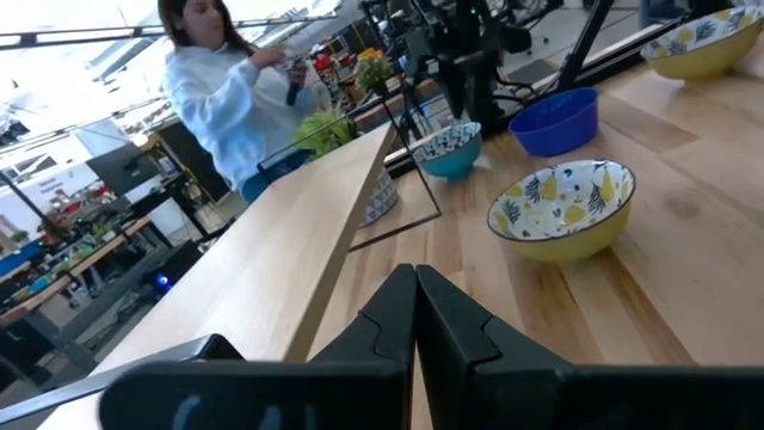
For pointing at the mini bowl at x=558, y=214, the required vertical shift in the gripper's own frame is down.
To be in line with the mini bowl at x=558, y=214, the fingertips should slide 156 mm to the right.
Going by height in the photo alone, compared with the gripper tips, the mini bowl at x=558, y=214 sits higher.
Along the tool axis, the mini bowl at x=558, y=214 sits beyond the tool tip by 255 mm.
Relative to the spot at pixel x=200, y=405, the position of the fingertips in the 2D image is higher.
